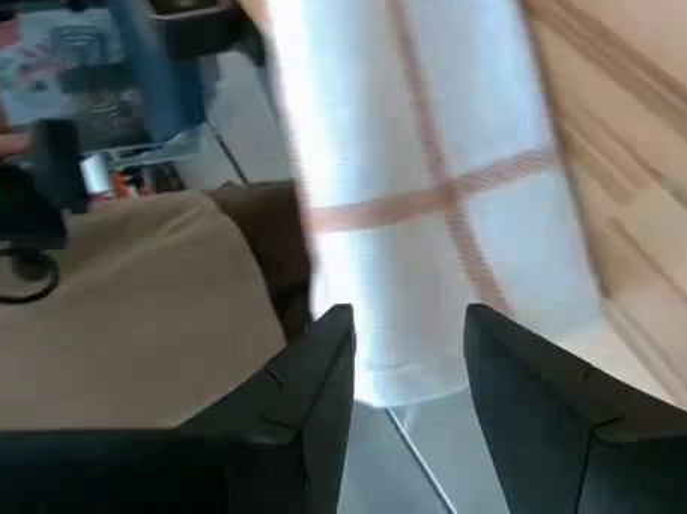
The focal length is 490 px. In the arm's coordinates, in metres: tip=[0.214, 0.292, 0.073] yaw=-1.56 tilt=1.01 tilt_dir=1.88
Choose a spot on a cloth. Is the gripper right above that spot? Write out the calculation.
Cloth: pixel (444, 227)
Where the gripper would land: (626, 224)
Gap right in the picture: about -0.033 m
Gap up in the picture: about -0.005 m
Picture right, in the arm's axes = (cos(yaw), sin(yaw)) = (cos(-1.56), sin(-1.56)) = (0.011, -1.000)
Picture up, in the arm's axes = (-sin(yaw), cos(yaw)) = (1.000, 0.011)
Move = gap right * picture right + gap up * picture up = -0.033 * (0.011, -1.000) + (-0.005) * (1.000, 0.011) = (-0.005, 0.033) m
New position = tip + move = (0.214, 0.292) + (-0.005, 0.033) = (0.209, 0.325) m
Length of the move = sqrt((-0.005)^2 + 0.033^2) = 0.033 m
Lined up (within 0.02 m)? 0.033 >= 0.02, so no
